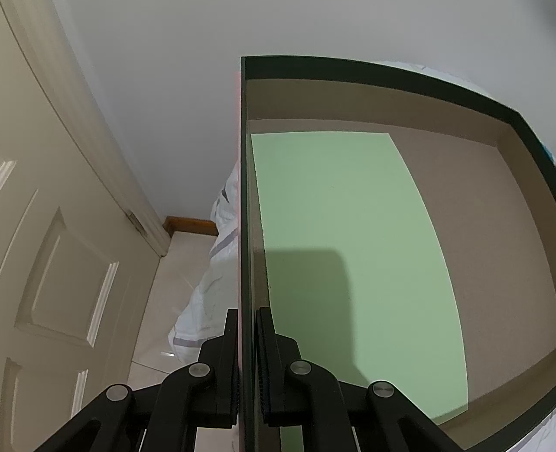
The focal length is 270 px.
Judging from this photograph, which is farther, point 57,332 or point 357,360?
point 57,332

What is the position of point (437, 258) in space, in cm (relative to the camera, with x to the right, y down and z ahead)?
(11.3, 1.9, 15.9)

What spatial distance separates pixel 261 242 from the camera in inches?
6.55

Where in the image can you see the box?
[546,189]

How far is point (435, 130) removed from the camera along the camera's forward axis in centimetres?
23.2

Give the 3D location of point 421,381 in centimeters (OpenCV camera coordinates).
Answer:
(8.9, 8.8, 12.0)

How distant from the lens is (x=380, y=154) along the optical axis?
209 mm

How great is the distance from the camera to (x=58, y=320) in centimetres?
50.9

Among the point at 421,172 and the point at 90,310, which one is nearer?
the point at 421,172

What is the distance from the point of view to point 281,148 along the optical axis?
211 mm

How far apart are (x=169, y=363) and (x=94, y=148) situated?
2.632 feet

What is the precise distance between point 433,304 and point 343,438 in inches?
5.09

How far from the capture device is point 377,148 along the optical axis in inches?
8.37

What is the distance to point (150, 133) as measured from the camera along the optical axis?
70.5cm

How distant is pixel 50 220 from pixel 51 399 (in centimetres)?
53.1

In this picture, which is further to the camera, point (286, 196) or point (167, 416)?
point (286, 196)

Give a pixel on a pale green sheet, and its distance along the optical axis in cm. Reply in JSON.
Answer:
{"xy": [338, 222], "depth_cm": 17.4}

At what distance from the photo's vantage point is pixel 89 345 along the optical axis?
0.63 meters

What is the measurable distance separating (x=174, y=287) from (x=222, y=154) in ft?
1.95
